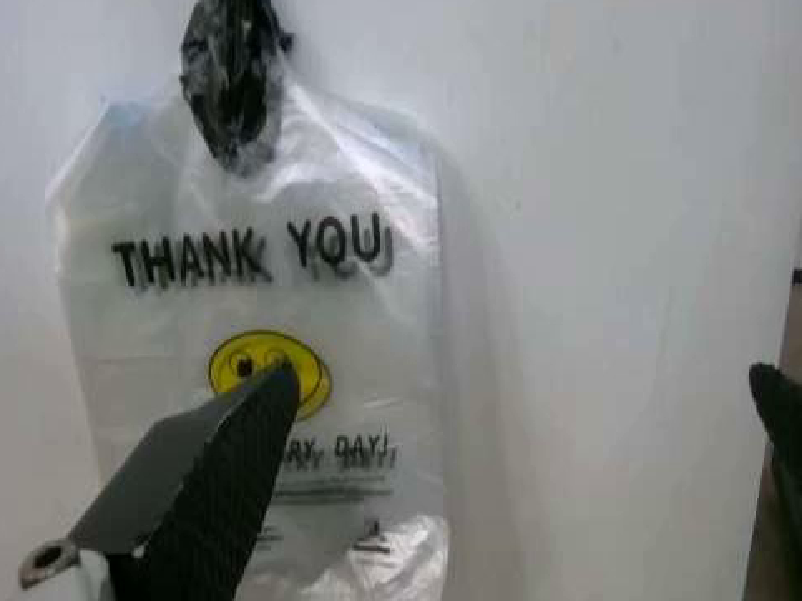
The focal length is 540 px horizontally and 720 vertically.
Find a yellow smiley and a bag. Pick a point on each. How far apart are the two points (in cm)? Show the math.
Yellow smiley: pixel (246, 352), depth ≈ 48.4 cm
Bag: pixel (228, 253), depth ≈ 46.6 cm
Difference in the image plane ≈ 6.5 cm
Depth difference = 48.4 - 46.6 = 1.8 cm
Straight-line distance = √(difference in the image plane² + depth difference²) = √(6.5² + 1.8²) = 6.7 cm
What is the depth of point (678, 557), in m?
0.581
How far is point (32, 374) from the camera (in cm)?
52.5
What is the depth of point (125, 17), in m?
0.449
